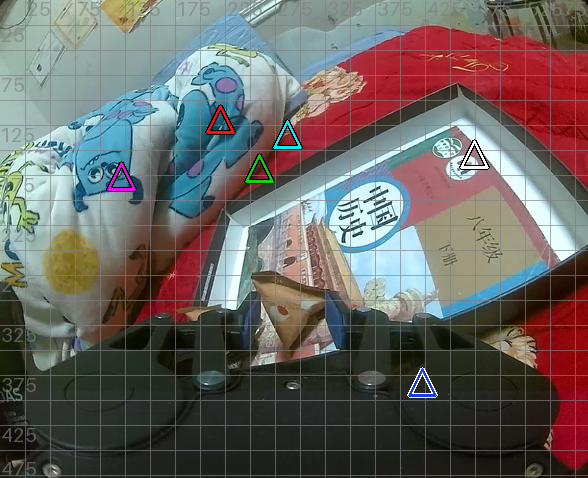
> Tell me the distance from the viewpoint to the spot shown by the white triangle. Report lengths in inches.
7.5
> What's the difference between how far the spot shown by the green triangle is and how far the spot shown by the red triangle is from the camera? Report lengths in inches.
2.5
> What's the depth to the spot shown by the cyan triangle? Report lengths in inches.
19.8
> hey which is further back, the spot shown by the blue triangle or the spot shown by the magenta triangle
spot shown by the magenta triangle
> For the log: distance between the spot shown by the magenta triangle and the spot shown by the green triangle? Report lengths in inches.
9.1
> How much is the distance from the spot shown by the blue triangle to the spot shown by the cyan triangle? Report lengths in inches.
19.9
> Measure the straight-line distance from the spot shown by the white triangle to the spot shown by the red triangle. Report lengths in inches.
14.2
